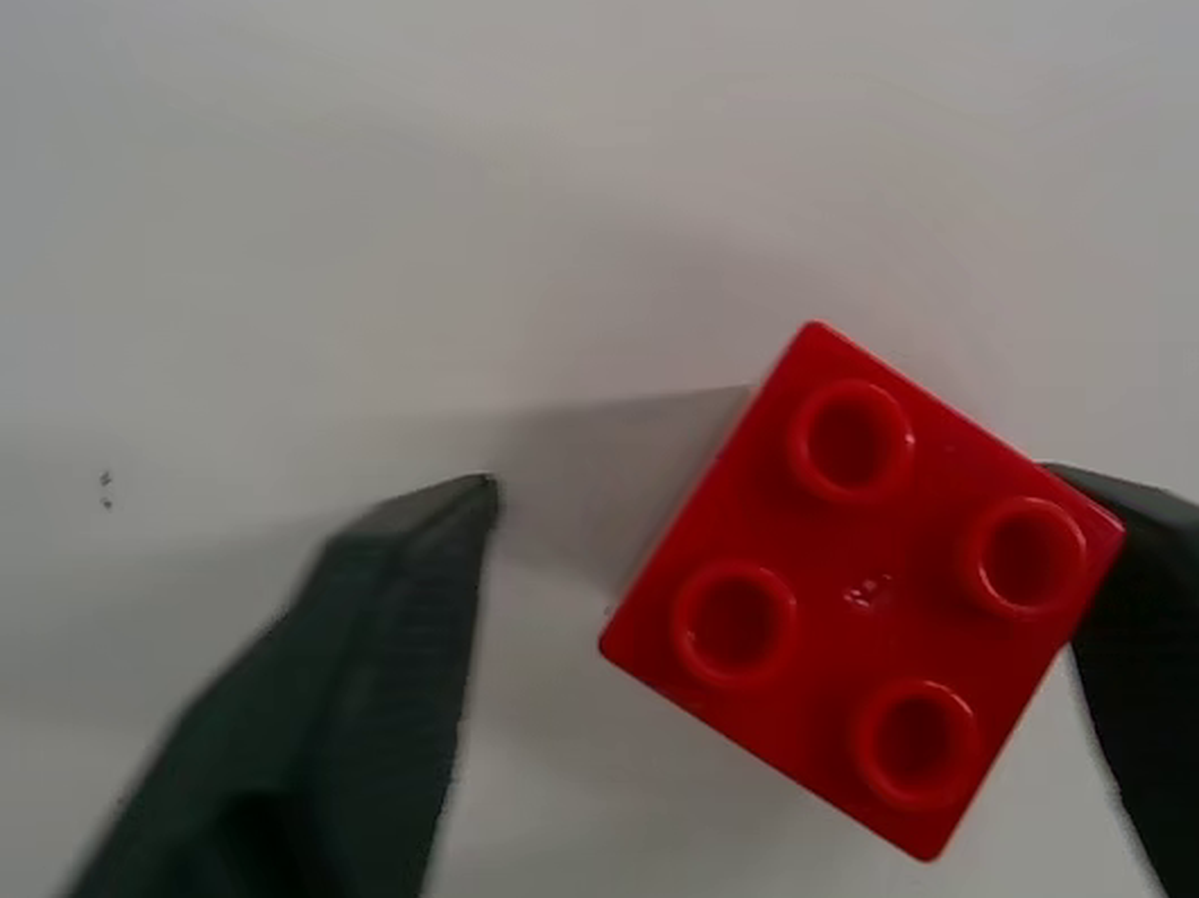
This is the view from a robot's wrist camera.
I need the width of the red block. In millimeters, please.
38
